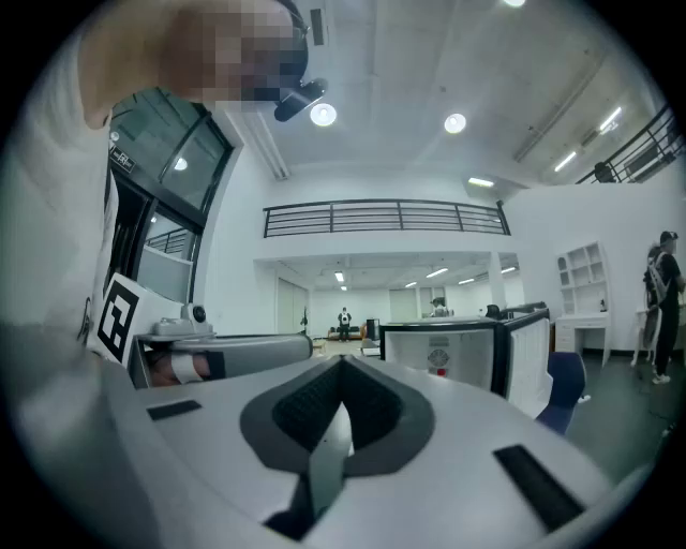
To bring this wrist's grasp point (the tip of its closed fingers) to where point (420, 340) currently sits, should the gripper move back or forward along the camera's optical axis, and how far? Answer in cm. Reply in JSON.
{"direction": "forward", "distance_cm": 59.1}

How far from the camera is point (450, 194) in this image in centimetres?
349.9

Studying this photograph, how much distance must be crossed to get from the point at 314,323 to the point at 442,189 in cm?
641.1

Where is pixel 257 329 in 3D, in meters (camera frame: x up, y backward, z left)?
(-1.193, -3.197, 1.930)

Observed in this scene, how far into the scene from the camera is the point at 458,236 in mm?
3086

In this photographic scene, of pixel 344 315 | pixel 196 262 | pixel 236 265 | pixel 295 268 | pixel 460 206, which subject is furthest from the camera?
pixel 344 315

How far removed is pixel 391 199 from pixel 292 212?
2359 mm

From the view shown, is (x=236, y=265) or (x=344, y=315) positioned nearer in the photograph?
(x=236, y=265)

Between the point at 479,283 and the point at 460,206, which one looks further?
the point at 479,283

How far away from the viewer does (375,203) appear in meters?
3.512

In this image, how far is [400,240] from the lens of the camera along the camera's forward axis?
10.260 feet

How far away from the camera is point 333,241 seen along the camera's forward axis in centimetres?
319.1

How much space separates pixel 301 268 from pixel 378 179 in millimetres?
3277

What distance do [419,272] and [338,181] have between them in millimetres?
3509

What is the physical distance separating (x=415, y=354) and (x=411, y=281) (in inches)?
204.43

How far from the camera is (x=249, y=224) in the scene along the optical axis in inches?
117.18

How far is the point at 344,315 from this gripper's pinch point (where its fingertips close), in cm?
685.3

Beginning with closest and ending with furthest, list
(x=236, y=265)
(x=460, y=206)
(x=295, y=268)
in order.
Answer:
(x=236, y=265)
(x=460, y=206)
(x=295, y=268)

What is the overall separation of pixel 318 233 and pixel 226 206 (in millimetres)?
1812

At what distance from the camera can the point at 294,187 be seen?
3760 mm

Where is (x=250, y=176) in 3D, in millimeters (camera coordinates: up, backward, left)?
(2135, -2850, 2046)

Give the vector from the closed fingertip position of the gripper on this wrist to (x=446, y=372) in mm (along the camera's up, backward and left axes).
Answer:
(-390, -492, -467)

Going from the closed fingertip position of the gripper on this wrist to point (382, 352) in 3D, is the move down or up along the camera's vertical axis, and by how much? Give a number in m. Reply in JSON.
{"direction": "down", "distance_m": 0.248}

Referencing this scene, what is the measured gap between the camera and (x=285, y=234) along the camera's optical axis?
135.13 inches

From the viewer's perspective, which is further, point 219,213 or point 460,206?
point 460,206

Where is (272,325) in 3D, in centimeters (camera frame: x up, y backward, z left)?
(-128.1, -383.6, 186.5)

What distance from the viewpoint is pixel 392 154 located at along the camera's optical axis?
3433mm
